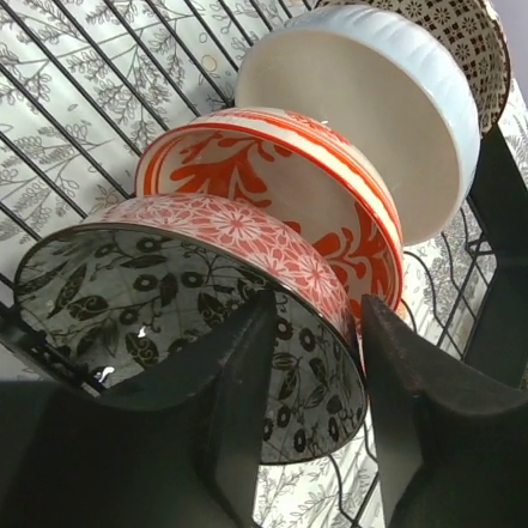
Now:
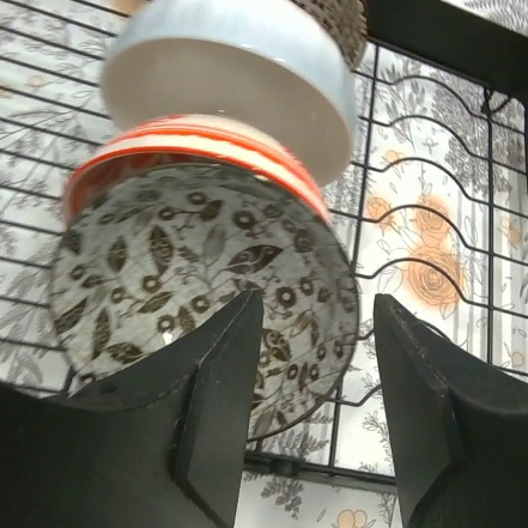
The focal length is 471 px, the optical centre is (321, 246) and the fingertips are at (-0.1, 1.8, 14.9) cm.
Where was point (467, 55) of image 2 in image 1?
[487, 200]
